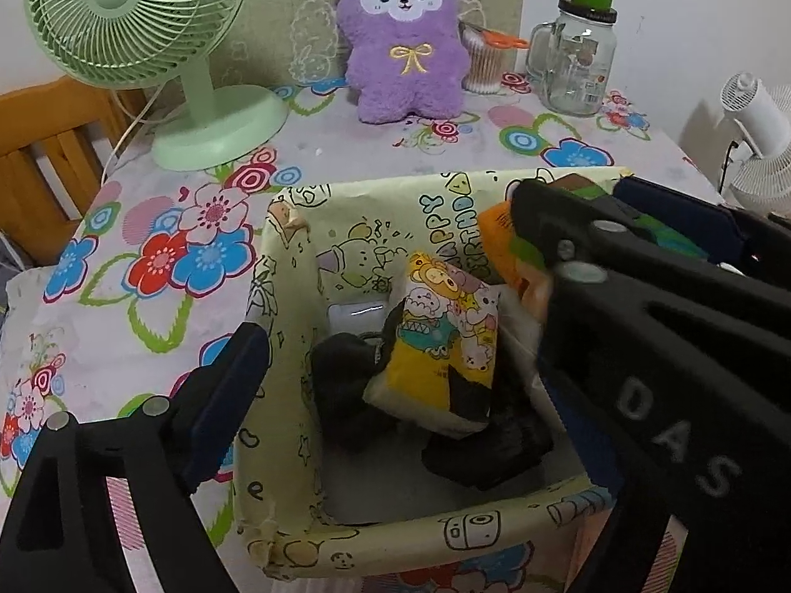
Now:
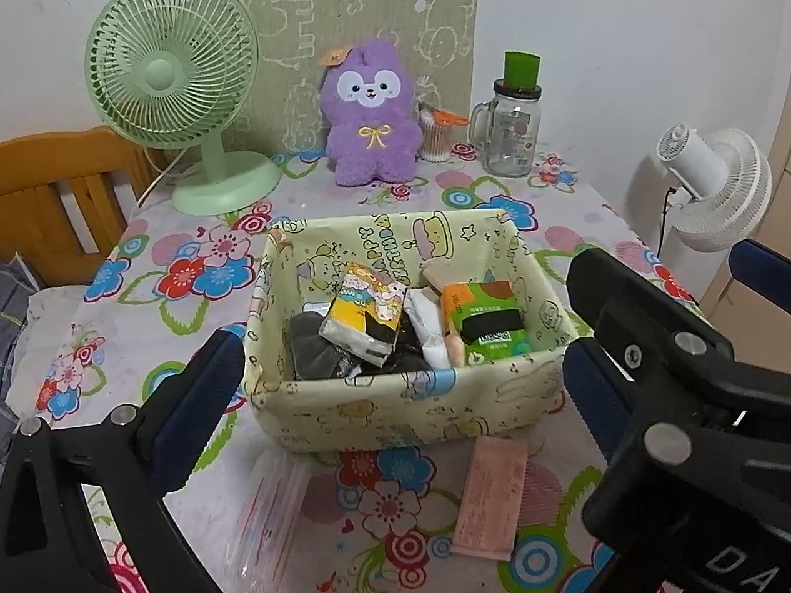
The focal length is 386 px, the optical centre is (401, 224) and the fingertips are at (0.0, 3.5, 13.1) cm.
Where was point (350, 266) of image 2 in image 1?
[414, 264]
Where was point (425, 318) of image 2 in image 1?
[522, 333]
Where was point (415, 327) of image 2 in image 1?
[512, 352]
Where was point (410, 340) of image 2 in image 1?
[505, 378]
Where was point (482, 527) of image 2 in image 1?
out of view
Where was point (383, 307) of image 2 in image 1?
[471, 341]
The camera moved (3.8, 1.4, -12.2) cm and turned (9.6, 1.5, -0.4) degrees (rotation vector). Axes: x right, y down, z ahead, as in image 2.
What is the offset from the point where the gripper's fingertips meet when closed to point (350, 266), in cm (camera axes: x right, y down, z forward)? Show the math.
In image 1: (414, 264)
Lens distortion: small
With the camera's turn undone = (414, 264) rotated by (-9.6, -1.5, 0.4) degrees = (404, 331)
Shift in y = 331 - 266 = 65 px
Pixels from centre = 331 - 224 = 107 px
Depth = (focal length * move down - pixels from centre * move ahead) / shift = (386 * 1.4 - 107 * (-12.2)) / 65 = (540.4 - (-1305.4)) / 65 = 1845.8 / 65 = 28.4 cm
Right of the camera = (x - centre x) * depth / focal length = (350 - 401) * 28.4 / 386 = -3.8 cm
Down from the camera = (y - centre y) * depth / focal length = (266 - 224) * 28.4 / 386 = 3.1 cm
From the fingertips = (right, down, depth) - fingertips = (-3.8, 3.1, 28.4) - (0.0, 3.5, 13.1) = (-3.8, -0.4, 15.3) cm
Would closing now pinch that exact spot? no
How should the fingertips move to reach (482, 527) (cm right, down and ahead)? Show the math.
In image 1: out of view, so can't triangulate
Depth: about 18.3 cm
Right of the camera: about 5.1 cm
Down from the camera: about 19.1 cm
From the fingertips = (right, down, depth) - fingertips = (5.1, 19.1, 18.3) - (0.0, 3.5, 13.1) = (5.1, 15.6, 5.2) cm
Would closing now pinch that exact spot? no
